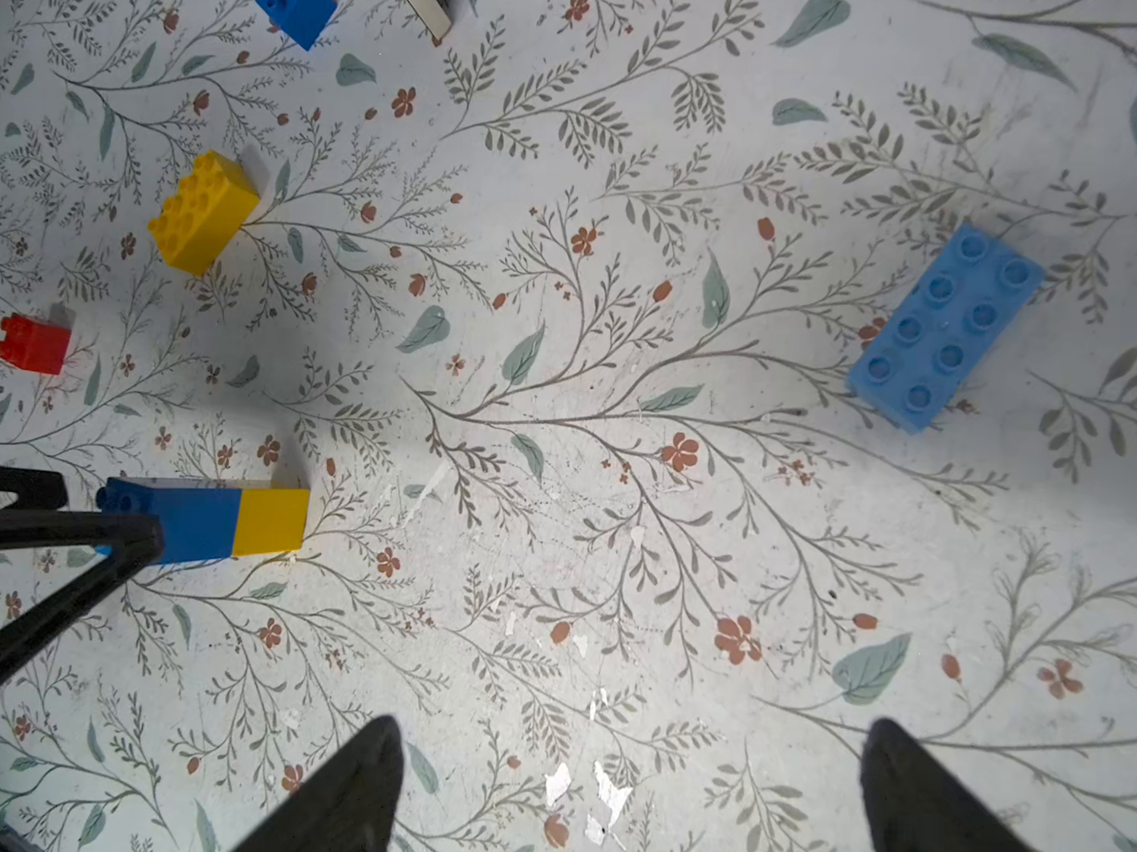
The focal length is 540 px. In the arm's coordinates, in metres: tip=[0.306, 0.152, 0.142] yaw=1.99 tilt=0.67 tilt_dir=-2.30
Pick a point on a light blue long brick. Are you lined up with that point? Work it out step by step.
Light blue long brick: at (944, 329)
Going straight down, the gripper lands at: (739, 618)
Gap right in the picture ≈ 0.076 m
Gap up in the picture ≈ 0.100 m
Picture right, in the arm's axes = (cos(yaw), sin(yaw)) = (cos(1.99), sin(1.99)) = (-0.407, 0.913)
Picture up, in the arm's axes = (-sin(yaw), cos(yaw)) = (-0.913, -0.407)
Move = gap right × picture right + gap up × picture up = 0.076 × (-0.407, 0.913) + 0.100 × (-0.913, -0.407) = (-0.122, 0.029) m
Target = tip + move = (0.306, 0.152) + (-0.122, 0.029) = (0.184, 0.181) m
Length of the move = √((-0.122)² + 0.029²) = 0.125 m
Lined up (within 0.02 m)? 0.125 ≥ 0.02, so no
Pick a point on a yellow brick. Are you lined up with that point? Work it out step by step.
Yellow brick: at (203, 213)
Going straight down, the gripper lands at: (739, 618)
Gap right in the picture ≈ -0.305 m
Gap up in the picture ≈ 0.203 m
Picture right, in the arm's axes = (cos(yaw), sin(yaw)) = (cos(1.99), sin(1.99)) = (-0.407, 0.913)
Picture up, in the arm's axes = (-sin(yaw), cos(yaw)) = (-0.913, -0.407)
Move = gap right × picture right + gap up × picture up = -0.305 × (-0.407, 0.913) + 0.203 × (-0.913, -0.407) = (-0.061, -0.361) m
Target = tip + move = (0.306, 0.152) + (-0.061, -0.361) = (0.245, -0.209) m
Length of the move = √((-0.061)² + (-0.361)²) = 0.366 m
Lined up (within 0.02 m)? 0.366 ≥ 0.02, so no
